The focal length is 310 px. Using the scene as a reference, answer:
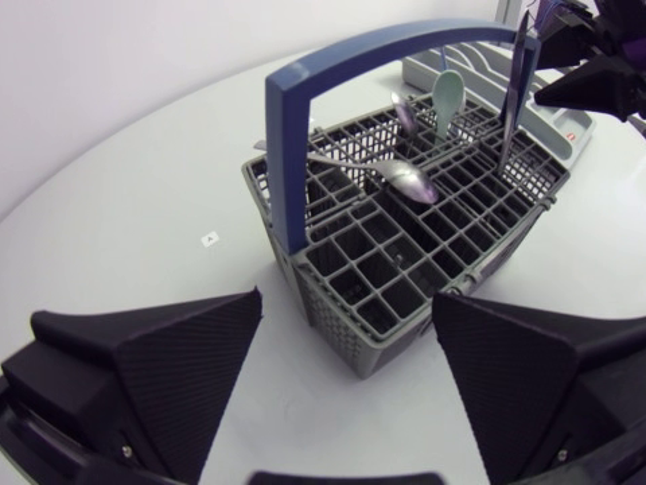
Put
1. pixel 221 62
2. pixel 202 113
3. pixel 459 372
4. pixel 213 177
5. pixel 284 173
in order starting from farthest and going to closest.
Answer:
pixel 221 62 > pixel 202 113 > pixel 213 177 > pixel 284 173 > pixel 459 372

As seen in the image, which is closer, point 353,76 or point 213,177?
point 353,76

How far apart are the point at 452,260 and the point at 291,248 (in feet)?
0.29

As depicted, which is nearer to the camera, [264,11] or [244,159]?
[244,159]

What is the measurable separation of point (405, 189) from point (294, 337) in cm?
15.5

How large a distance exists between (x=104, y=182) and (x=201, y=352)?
0.46m

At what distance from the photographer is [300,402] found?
0.722ft

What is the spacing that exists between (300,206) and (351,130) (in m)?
0.11

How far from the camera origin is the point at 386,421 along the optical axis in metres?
0.21

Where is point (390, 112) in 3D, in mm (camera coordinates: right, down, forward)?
(55, -106, 229)

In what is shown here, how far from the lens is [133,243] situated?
31.6 cm

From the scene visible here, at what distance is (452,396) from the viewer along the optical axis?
0.21 m

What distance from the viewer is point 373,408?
21.3cm

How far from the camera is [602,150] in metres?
0.39

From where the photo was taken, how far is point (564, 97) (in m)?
0.16

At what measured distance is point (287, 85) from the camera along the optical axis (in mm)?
93

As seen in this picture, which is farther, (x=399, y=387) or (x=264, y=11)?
(x=264, y=11)

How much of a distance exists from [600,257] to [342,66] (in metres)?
0.39

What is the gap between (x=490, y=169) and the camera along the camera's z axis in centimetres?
19.2

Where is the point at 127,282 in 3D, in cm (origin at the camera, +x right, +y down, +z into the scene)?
(-21.7, 4.7, 28.7)

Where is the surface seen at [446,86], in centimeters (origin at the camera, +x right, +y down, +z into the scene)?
(9.5, -12.1, 20.1)

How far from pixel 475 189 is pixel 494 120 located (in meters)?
0.09

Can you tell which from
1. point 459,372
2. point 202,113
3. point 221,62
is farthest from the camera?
point 221,62
